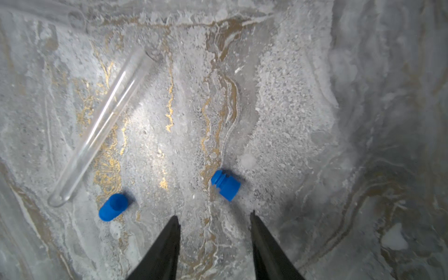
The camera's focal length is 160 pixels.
(1) I'm curious how wide the blue stopper at <115, 205> is.
Solution: 1.5cm
(2) What's the depth to the bare tube at <139, 62>?
Solution: 12.2cm
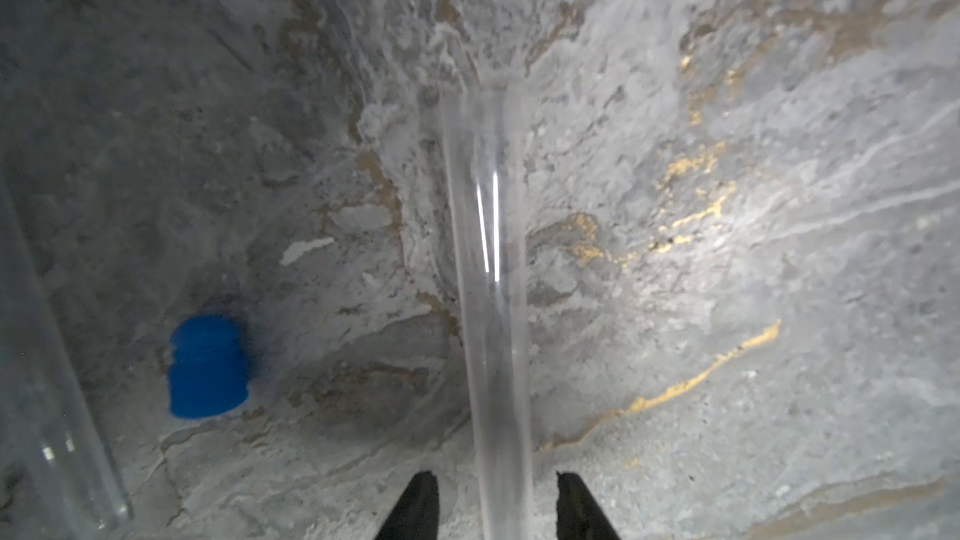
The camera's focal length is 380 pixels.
(3) What's the depth to the blue stopper at <209, 371>?
Solution: 9.2cm
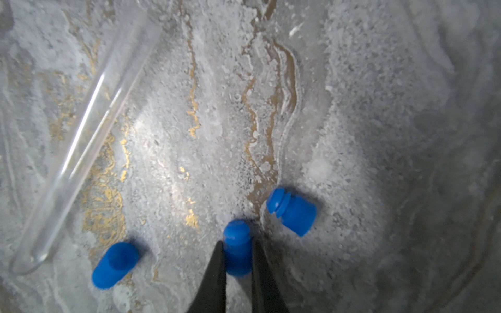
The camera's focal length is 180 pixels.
(4) What's the depth to the blue stopper at <120, 258>?
Solution: 9.2cm
